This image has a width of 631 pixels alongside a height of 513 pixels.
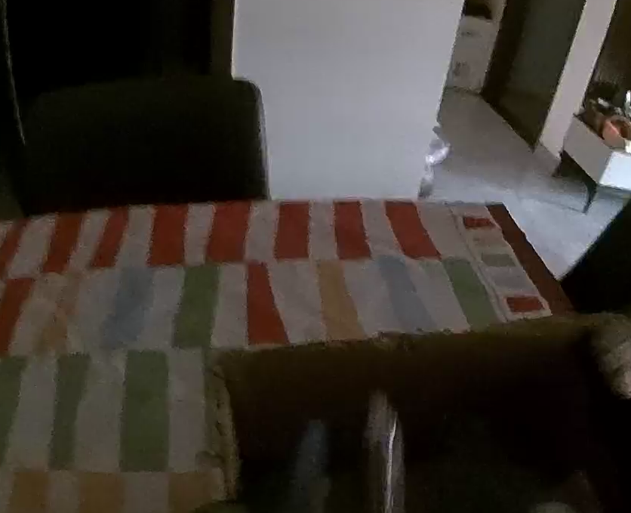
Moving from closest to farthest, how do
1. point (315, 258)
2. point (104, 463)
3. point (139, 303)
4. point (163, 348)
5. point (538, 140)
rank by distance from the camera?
point (104, 463), point (163, 348), point (139, 303), point (315, 258), point (538, 140)

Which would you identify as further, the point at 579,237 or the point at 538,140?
the point at 538,140

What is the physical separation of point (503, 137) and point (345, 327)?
269.9 cm

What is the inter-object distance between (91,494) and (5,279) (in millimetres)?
284

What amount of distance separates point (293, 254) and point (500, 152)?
2.382 metres

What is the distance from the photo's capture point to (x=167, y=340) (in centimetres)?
39.2

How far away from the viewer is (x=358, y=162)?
1412 mm

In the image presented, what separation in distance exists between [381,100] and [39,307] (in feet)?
3.626

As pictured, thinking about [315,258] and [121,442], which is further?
[315,258]

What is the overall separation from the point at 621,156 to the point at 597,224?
15.29 inches

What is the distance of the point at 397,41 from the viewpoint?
117.0cm

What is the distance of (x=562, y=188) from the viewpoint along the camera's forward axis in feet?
7.511

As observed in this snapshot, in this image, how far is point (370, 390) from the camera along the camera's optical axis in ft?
0.737

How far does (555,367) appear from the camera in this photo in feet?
0.800

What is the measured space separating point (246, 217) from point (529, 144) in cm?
267.1

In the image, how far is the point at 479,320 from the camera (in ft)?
1.422

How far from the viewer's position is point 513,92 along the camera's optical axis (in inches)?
116.74

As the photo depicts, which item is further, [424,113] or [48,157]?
[424,113]

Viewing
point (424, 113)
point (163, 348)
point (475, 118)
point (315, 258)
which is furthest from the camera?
point (475, 118)

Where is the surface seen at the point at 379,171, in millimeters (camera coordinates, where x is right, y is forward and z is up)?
(195, 1438, 270)

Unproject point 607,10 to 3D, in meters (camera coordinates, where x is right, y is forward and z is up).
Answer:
(1.396, 1.774, 1.311)

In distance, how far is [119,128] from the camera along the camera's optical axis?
593 millimetres

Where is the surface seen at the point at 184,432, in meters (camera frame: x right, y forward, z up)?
(-0.102, 0.323, -0.128)
